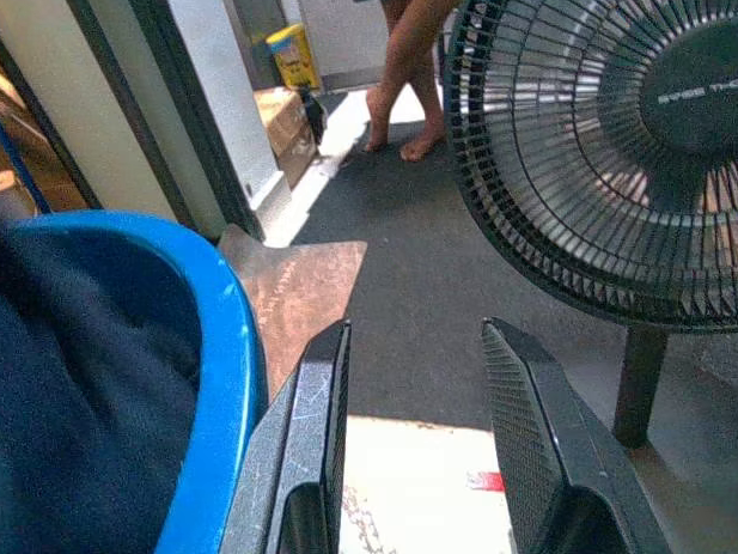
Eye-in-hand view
- Which of the spot at column 519, row 367 and the spot at column 237, row 238 is at the greater distance from the camera?
- the spot at column 237, row 238
- The spot at column 554, row 455 or the spot at column 725, row 469, which one's closer?
- the spot at column 554, row 455
- What distance separates the spot at column 725, row 469 from the spot at column 237, row 238?
- 39.1 in
